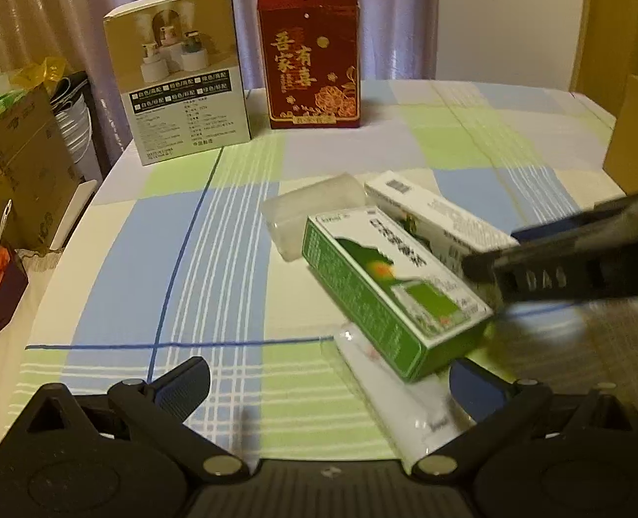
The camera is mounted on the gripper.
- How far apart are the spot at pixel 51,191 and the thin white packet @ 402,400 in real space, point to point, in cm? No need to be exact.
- 114cm
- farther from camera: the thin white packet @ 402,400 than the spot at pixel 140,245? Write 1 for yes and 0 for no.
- 0
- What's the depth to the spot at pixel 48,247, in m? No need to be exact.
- 0.82m
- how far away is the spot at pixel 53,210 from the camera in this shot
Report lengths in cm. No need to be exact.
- 88cm
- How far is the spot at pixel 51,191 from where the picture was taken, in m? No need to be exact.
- 0.88m
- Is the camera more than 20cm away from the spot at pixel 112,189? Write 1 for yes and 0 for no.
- 1
